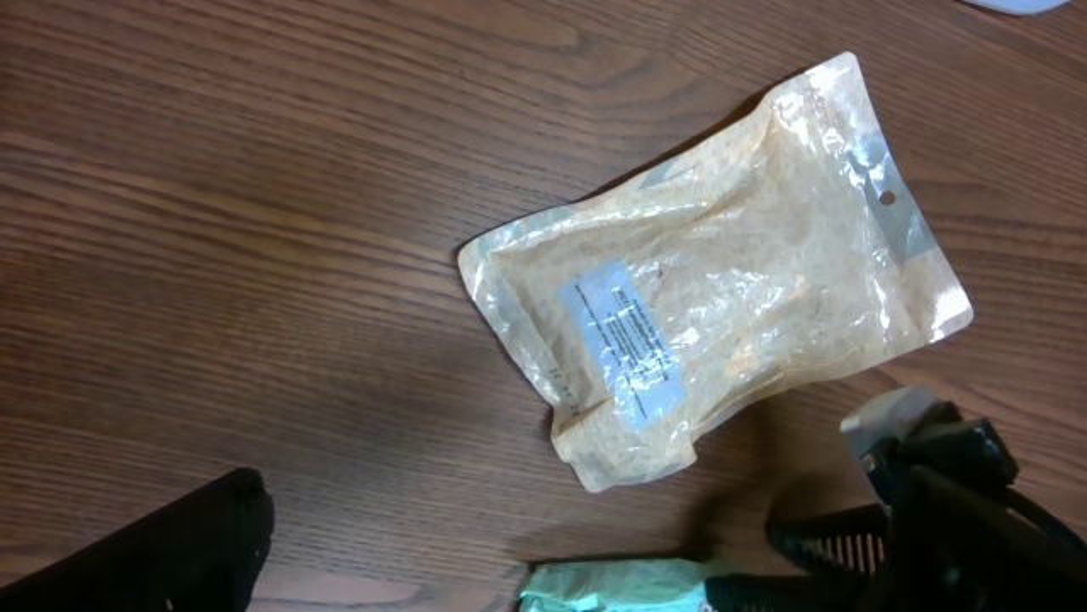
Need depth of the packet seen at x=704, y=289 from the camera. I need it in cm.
26.2 cm.

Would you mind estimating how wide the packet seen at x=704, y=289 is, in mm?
131 mm.

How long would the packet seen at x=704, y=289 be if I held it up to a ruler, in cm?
22.1 cm.

